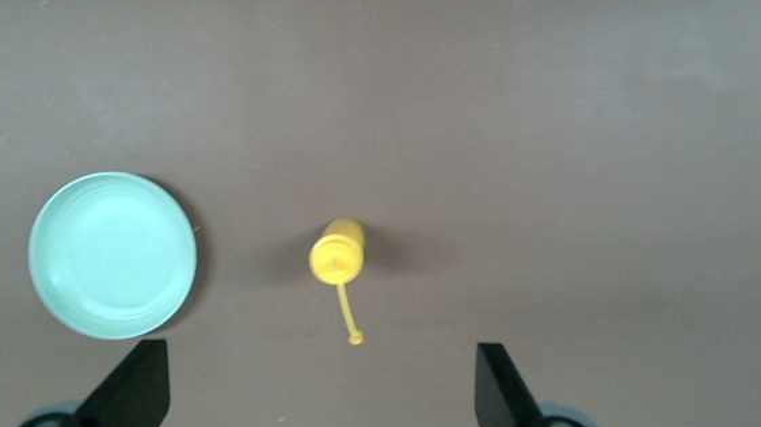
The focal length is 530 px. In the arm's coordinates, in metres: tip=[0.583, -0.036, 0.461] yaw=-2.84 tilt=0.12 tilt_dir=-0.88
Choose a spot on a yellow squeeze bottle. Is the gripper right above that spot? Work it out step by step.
Yellow squeeze bottle: at (338, 252)
Going straight down, the gripper lands at: (366, 209)
Gap right in the picture ≈ -0.022 m
Gap up in the picture ≈ -0.024 m
Picture right, in the arm's axes = (cos(yaw), sin(yaw)) = (cos(-2.84), sin(-2.84)) = (-0.955, -0.297)
Picture up, in the arm's axes = (-sin(yaw), cos(yaw)) = (0.297, -0.955)
Move = gap right × picture right + gap up × picture up = -0.022 × (-0.955, -0.297) + (-0.024) × (0.297, -0.955) = (0.014, 0.029) m
Goal = tip + move = (0.583, -0.036) + (0.014, 0.029) = (0.597, -0.007) m
Length of the move = √(0.014² + 0.029²) = 0.032 m
Lined up (within 0.02 m)? 0.032 ≥ 0.02, so no
